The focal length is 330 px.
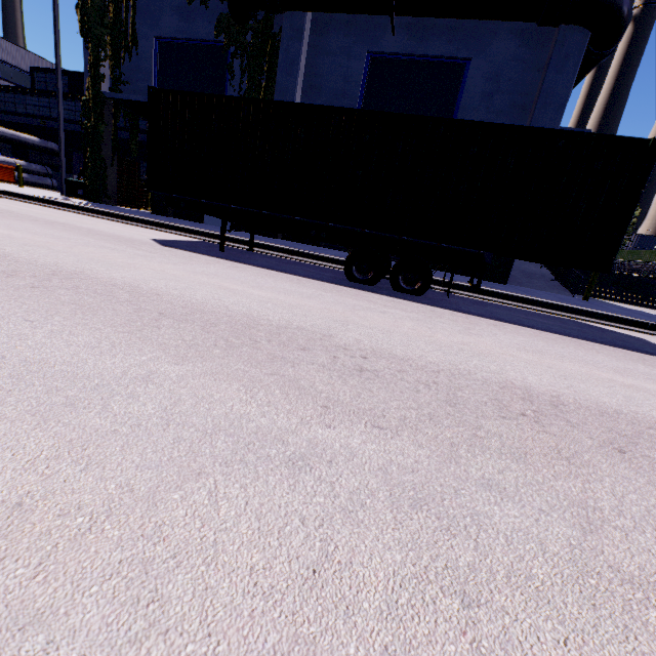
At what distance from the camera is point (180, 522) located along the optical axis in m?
1.11

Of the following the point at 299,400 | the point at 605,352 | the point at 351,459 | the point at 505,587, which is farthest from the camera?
the point at 605,352

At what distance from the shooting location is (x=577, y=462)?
1924 mm

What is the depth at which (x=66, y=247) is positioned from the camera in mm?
5402

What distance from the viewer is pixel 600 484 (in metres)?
1.76

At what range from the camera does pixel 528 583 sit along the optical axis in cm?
113

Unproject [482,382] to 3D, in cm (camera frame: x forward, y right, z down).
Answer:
(290, 136, 48)

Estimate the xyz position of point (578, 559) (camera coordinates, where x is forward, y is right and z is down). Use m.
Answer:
(1.26, 0.97, 0.89)

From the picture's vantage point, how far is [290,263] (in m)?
8.95

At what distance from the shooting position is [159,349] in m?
2.37

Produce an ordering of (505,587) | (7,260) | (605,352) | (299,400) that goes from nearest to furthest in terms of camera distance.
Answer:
(505,587), (299,400), (7,260), (605,352)

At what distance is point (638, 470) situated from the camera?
1.96m

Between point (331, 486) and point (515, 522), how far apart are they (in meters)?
0.79

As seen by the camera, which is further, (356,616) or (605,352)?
(605,352)

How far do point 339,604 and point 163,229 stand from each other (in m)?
12.7

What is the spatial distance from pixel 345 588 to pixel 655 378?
16.9ft

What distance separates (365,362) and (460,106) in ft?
45.7

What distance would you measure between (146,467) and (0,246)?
5364 millimetres

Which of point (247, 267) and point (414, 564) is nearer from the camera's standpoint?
point (414, 564)

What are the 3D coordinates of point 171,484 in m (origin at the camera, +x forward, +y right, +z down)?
(1.25, -0.60, 0.60)

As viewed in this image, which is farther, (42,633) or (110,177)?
(110,177)

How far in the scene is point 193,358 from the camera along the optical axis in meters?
2.33

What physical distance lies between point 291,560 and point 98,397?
4.28 ft
